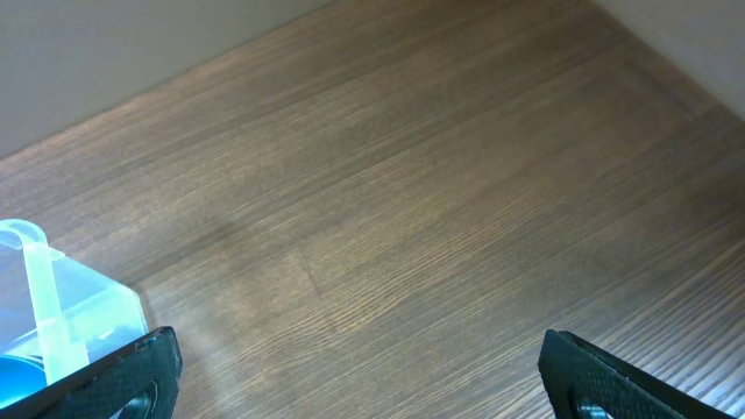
From the camera, how far is the container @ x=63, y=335 in cm? Answer: 22.8 cm
Should the end effector go left or right so it's aligned with the container? Answer: left
